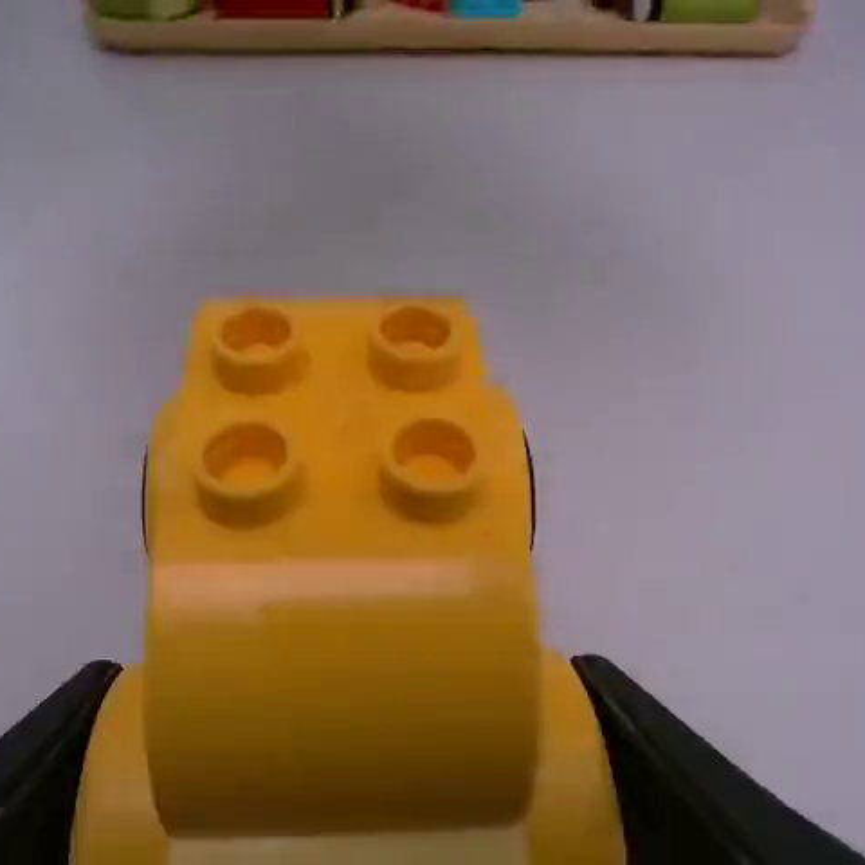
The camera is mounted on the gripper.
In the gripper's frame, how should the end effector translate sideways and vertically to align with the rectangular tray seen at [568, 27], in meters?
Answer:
0.107 m right, 0.106 m up.
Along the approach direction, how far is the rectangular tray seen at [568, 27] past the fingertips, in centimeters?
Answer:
Around 33.8 cm.
